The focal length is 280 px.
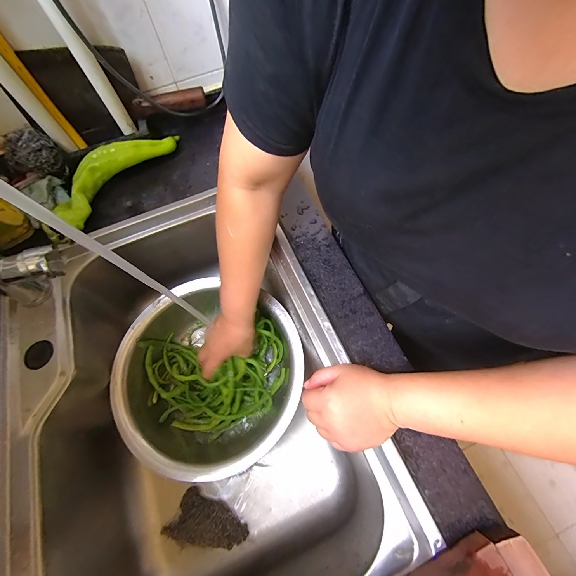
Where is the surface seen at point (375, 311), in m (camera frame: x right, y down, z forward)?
(0.120, 0.032, 0.384)

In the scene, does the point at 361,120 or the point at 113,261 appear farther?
the point at 113,261

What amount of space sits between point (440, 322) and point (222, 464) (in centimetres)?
35.3

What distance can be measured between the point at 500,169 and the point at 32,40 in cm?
60.6

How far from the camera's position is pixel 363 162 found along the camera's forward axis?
7.82 inches

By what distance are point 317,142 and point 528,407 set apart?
270 mm

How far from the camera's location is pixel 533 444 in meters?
0.217

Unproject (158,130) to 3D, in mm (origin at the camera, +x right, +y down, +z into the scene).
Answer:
(-267, -325, 579)

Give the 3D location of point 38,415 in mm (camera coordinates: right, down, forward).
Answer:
(-320, 163, 360)

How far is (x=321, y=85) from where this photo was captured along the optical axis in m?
0.209

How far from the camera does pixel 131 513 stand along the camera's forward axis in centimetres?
44.1

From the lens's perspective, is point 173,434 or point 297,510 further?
point 173,434

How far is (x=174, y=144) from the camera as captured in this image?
52.6 centimetres

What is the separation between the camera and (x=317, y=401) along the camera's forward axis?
304 millimetres

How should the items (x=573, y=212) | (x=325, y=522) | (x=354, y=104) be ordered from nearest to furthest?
(x=573, y=212)
(x=354, y=104)
(x=325, y=522)

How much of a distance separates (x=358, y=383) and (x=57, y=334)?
1.382 feet

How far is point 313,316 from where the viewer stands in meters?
0.384

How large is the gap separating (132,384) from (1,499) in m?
0.198

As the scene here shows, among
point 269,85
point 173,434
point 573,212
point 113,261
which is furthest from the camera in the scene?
point 173,434

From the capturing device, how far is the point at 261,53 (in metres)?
0.210

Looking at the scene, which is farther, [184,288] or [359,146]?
[184,288]

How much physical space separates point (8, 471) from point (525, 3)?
1.932 feet

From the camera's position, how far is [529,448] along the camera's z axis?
222mm
